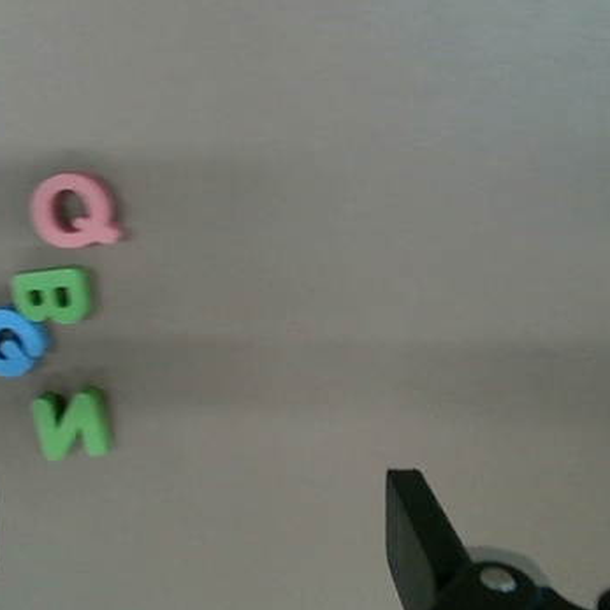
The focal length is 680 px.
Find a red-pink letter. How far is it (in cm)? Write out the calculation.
Location: (95, 227)
Endpoints: (30, 215), (112, 205)
Size in pixels = √((112 - 30)² + (215 - 205)²) = 83 px
Actual size ≈ 3.5 cm
Depth = focal length × actual size / size in pixels = 680 × 3.5 / 83 = 28.7 cm
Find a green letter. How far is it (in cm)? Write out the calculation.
Location: (83, 419)
Endpoints: (37, 427), (105, 421)
Size in pixels = √((105 - 37)² + (427 - 421)²) = 68 px
Actual size ≈ 3.2 cm
Depth = focal length × actual size / size in pixels = 680 × 3.2 / 68 = 32.0 cm
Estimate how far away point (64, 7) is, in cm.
27.4
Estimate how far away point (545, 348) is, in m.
0.284
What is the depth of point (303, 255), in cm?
28.6
